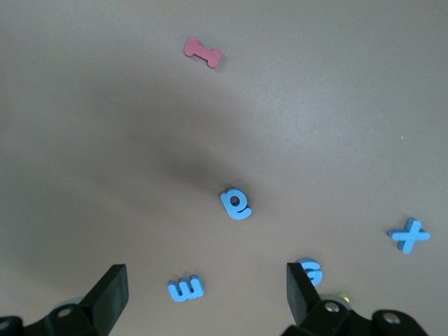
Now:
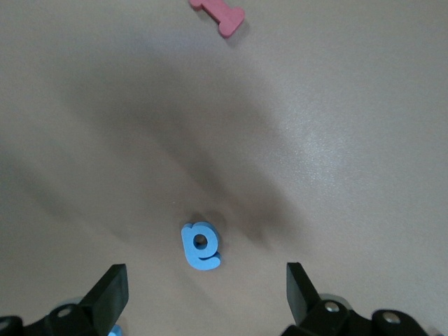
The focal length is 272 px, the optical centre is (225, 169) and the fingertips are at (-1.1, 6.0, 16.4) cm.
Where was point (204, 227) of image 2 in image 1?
[235, 191]
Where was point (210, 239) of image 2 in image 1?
[241, 197]
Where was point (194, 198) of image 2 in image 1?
[223, 174]
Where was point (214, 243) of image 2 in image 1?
[244, 200]
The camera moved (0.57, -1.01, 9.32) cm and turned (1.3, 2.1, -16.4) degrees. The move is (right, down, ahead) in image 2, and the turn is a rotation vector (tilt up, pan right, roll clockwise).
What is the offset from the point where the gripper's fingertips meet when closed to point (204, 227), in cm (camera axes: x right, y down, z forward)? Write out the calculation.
Match in image 1: (235, 191)
Lens distortion: small
With the camera's turn undone = (235, 191) rotated by (-1.3, -2.1, 16.4) degrees = (218, 198)
Parallax in y = 198 - 227 = -29 px
Pixels from centre = 198 - 169 = 29 px
Depth = (focal length · move down - pixels from centre · move ahead) / parallax = (272 · (-1.01) - 29 · 9.32) / (-29) = (-274.72 - 270.28) / (-29) = -545 / (-29) = 18.8 cm
Right of the camera = (x - centre x) · depth / focal length = (204 - 225) · 18.8 / 272 = -1.5 cm
Down from the camera = (y - centre y) · depth / focal length = (227 - 169) · 18.8 / 272 = 4.0 cm
From the fingertips = (right, down, depth) - fingertips = (-1.5, 4.0, 18.8) - (-1.1, 6.0, 16.4) = (-0.4, -2.0, 2.4) cm
Between the fingers? no
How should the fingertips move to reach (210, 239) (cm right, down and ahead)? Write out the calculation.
Match in image 1: (241, 197)
Lens distortion: small
With the camera's turn undone = (241, 197) rotated by (-1.3, -2.1, 16.4) degrees = (222, 205)
Parallax in y = 205 - 239 = -34 px
Pixels from centre = 205 - 169 = 36 px
Depth = (focal length · move down - pixels from centre · move ahead) / parallax = (272 · (-1.01) - 36 · 9.32) / (-34) = (-274.72 - 335.52) / (-34) = -610.24 / (-34) = 17.9 cm
Right of the camera = (x - centre x) · depth / focal length = (210 - 225) · 17.9 / 272 = -1.0 cm
Down from the camera = (y - centre y) · depth / focal length = (239 - 169) · 17.9 / 272 = 4.6 cm
From the fingertips = (right, down, depth) - fingertips = (-1.0, 4.6, 17.9) - (-1.1, 6.0, 16.4) = (0.1, -1.4, 1.5) cm
Between the fingers? no
